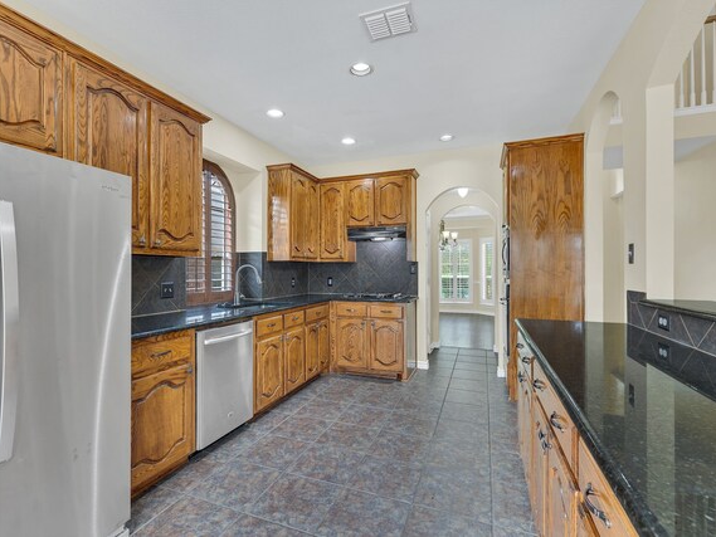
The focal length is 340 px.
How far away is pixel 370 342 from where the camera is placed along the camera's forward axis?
388 cm

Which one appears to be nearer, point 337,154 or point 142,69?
point 142,69

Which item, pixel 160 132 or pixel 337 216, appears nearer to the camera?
pixel 160 132

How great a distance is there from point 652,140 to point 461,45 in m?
1.24

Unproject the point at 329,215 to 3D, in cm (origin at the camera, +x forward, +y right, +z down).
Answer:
(438, -37, -67)

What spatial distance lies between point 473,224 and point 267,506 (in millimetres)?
8941

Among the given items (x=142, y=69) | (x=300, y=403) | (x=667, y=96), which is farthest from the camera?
(x=300, y=403)

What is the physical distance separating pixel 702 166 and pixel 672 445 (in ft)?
15.9

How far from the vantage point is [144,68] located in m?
2.47

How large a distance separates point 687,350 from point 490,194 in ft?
9.44

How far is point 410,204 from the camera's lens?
410cm

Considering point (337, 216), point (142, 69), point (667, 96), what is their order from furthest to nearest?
1. point (337, 216)
2. point (142, 69)
3. point (667, 96)

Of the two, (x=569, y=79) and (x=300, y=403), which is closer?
(x=569, y=79)

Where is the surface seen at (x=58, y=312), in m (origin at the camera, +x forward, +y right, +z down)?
(1.36, -1.18, 0.17)

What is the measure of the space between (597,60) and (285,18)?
2112 millimetres

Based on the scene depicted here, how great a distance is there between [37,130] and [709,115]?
5208mm

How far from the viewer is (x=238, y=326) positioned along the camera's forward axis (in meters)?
2.59

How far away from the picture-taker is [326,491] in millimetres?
1942

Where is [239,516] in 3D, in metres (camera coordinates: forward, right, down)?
(1.76, -0.60, 1.26)

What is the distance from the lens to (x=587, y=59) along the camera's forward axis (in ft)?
7.78

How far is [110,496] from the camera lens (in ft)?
5.13

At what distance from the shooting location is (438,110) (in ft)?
10.2

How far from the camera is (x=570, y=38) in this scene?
2.15 metres
